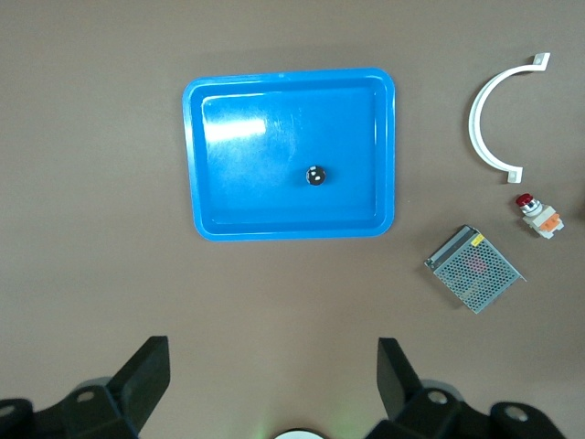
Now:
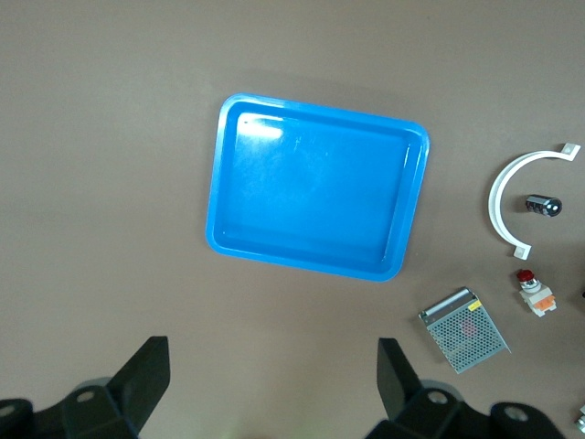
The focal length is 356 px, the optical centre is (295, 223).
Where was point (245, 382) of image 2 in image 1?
[267, 366]
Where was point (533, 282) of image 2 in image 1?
[533, 203]
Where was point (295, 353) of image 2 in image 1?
[310, 327]
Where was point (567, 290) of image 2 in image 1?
[570, 206]
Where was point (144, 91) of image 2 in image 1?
[107, 99]
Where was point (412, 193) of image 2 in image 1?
[388, 139]
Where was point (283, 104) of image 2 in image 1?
[242, 80]
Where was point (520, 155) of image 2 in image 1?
[491, 78]
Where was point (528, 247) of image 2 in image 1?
[520, 169]
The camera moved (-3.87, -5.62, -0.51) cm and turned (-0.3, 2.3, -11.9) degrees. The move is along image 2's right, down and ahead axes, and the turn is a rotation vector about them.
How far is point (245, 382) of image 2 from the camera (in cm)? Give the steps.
Same point in image 1: (267, 366)
Lens distortion: small
With the camera's turn undone = (267, 366) rotated by (0.3, -2.3, 11.9) degrees = (224, 354)
Parallax in y = 354 - 382 = -28 px
Pixels from centre = 354 - 223 = 131 px
Depth = (focal length * move down - pixels from centre * move ahead) / parallax = (356 * (-5.62) - 131 * (-0.51)) / (-28) = (-2000.72 - (-66.81)) / (-28) = -1933.91 / (-28) = 69.1 cm
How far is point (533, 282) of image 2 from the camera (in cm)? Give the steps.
Same point in image 1: (533, 203)
Lens distortion: small
With the camera's turn undone = (533, 203) rotated by (0.3, -2.3, 11.9) degrees = (512, 248)
Parallax in y = 248 - 282 = -34 px
Pixels from centre = 248 - 223 = 25 px
Depth = (focal length * move down - pixels from centre * move ahead) / parallax = (356 * (-5.62) - 25 * (-0.51)) / (-34) = (-2000.72 - (-12.75)) / (-34) = -1987.97 / (-34) = 58.5 cm
